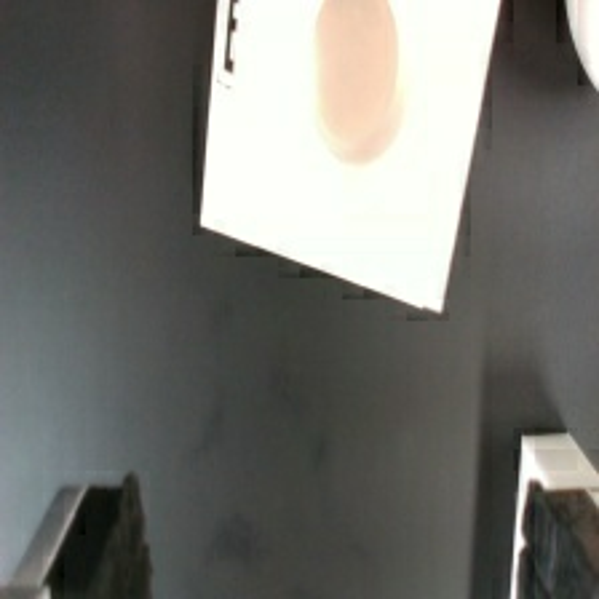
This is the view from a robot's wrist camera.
1. I want to know how far the point at (501, 394) is from the camera. Reply in plain English.
Somewhere near 17.8 centimetres.
2. Report the depth value at the point at (177, 549). Reply in plain English.
Looks like 18.9 centimetres.
3. how far apart the point at (177, 549) and the point at (501, 394)
Reply in plain English.
Roughly 14.5 centimetres.
4. depth check: the point at (584, 54) beyond the point at (20, 124)?
no
5. Give me the depth of the point at (20, 255). Reply in plain English.
The depth is 16.6 centimetres.
6. Camera distance of the point at (250, 303)? Reply in plain English.
17.1 centimetres, roughly.
7. How far away does the point at (73, 279) sit from the point where this was shot? Reply in plain English.
Its depth is about 16.8 centimetres.
8. Distance of the point at (20, 124) relative to the point at (20, 255)? Reply in plain English.
About 2.9 centimetres, straight-line.
